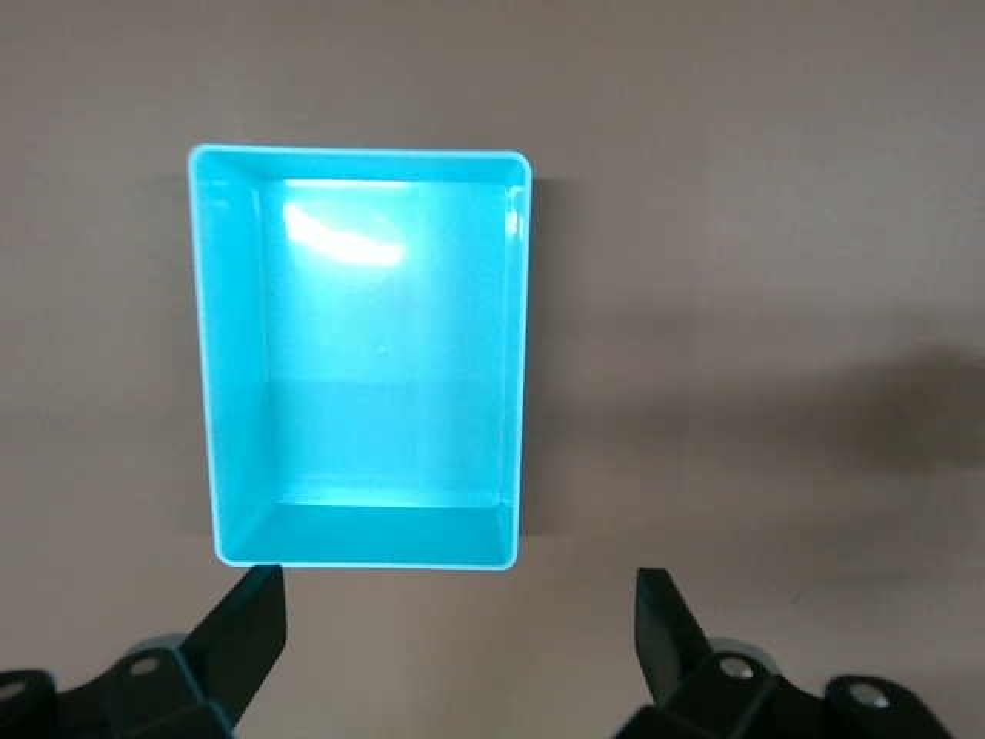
the blue container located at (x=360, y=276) sideways correction (mm)	left 112
TCP advance needed to reach the blue container (mm)	380
in-hand camera vertical offset from the tool axis to the blue container (mm)	up 118
